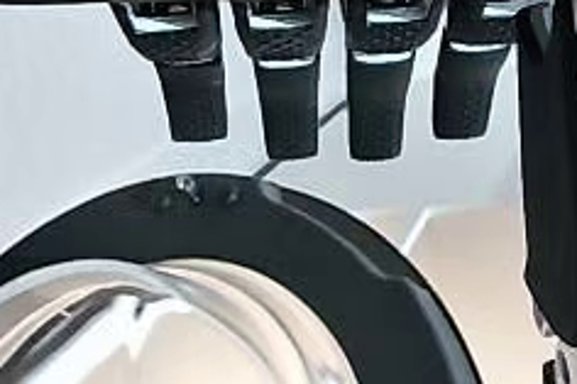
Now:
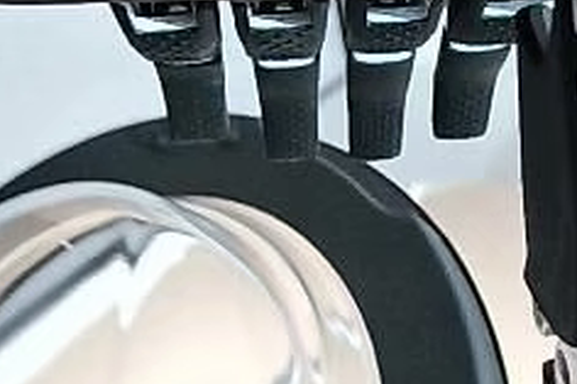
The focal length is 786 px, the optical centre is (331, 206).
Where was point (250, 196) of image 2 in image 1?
[244, 256]
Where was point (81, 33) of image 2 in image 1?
[91, 75]
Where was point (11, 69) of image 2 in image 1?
[21, 113]
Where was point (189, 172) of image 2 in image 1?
[184, 235]
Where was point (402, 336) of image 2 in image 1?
out of view
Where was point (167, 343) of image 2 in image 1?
out of view
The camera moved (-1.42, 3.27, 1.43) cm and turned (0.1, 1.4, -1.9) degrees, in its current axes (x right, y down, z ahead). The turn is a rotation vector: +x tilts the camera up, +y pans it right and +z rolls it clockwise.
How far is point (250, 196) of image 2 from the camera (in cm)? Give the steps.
In image 1: (244, 256)
Lens distortion: small
With the camera's turn undone = (244, 256) rotated by (-0.1, -1.4, 1.9) degrees = (223, 254)
Parallax in y = 254 - 196 = 58 px
Pixels from centre = 254 - 206 = 48 px
Depth = (focal length × move down - pixels from centre × move ahead) / parallax = (786 × 3.27 - 48 × 1.43) / 58 = (2570.22 - 68.64) / 58 = 2501.58 / 58 = 43.1 cm
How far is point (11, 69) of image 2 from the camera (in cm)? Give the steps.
In image 1: (21, 113)
Lens distortion: small
With the camera's turn undone = (21, 113) rotated by (-0.1, -1.4, 1.9) degrees = (2, 103)
Parallax in y = 103 - 69 = 34 px
Pixels from centre = 103 - 206 = -103 px
Depth = (focal length × move down - pixels from centre × move ahead) / parallax = (786 × 3.27 - (-103) × 1.43) / 34 = (2570.22 - (-147.29)) / 34 = 2717.51 / 34 = 79.9 cm
